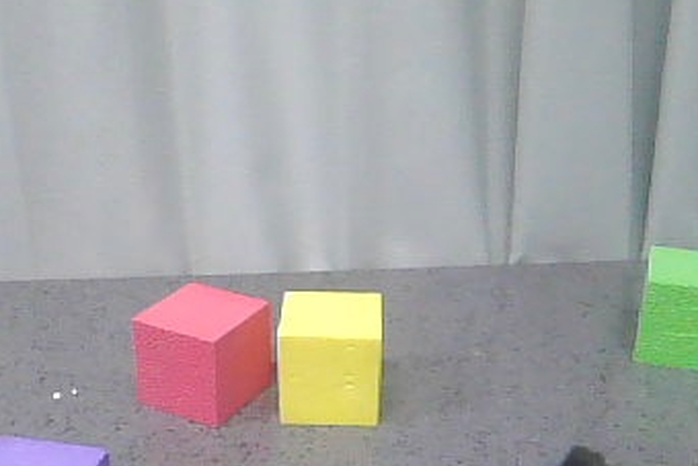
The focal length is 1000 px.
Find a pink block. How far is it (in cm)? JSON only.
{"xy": [204, 337], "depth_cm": 58.2}
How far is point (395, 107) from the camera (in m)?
0.754
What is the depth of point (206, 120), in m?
0.753
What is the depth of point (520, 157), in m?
0.770
